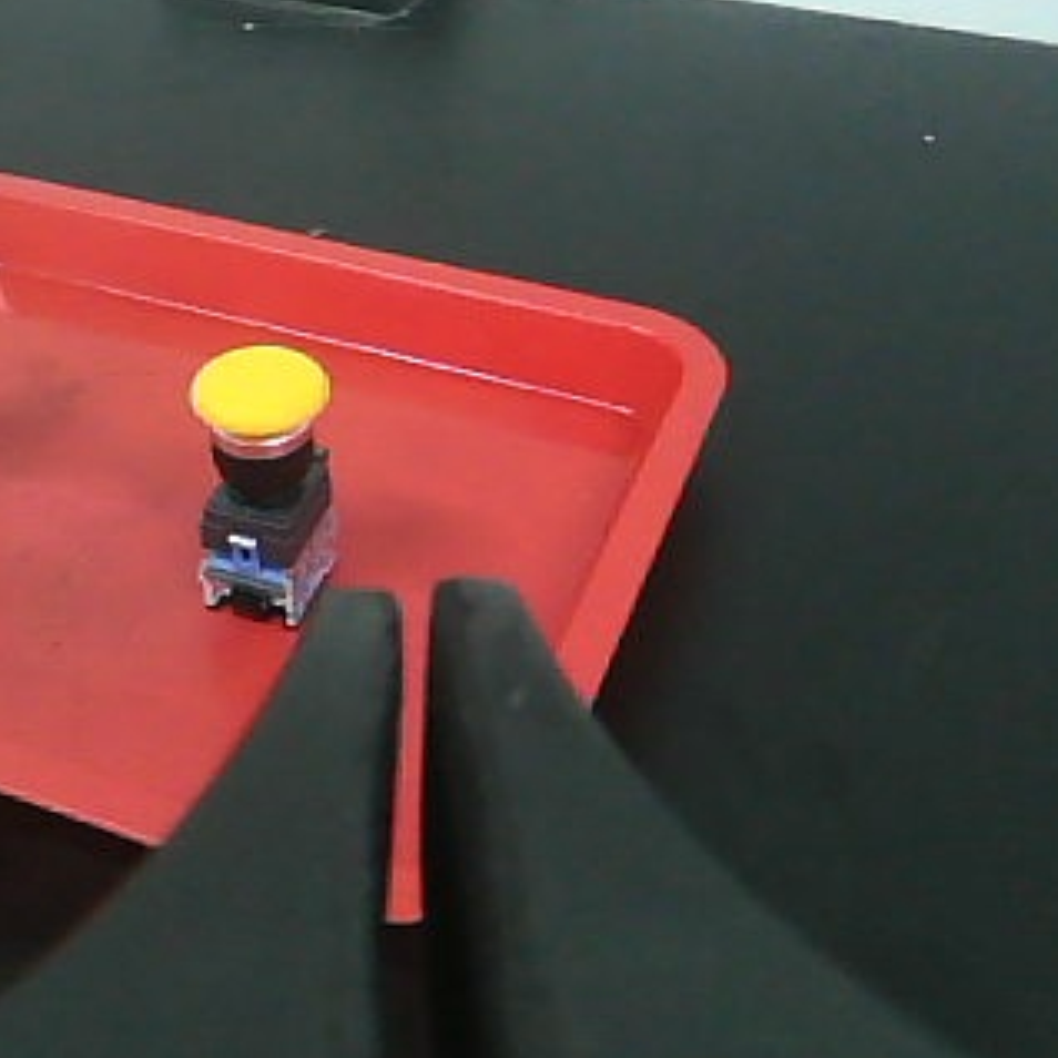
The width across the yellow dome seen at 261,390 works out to 3.8 cm.
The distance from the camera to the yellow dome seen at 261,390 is 45.3 cm.
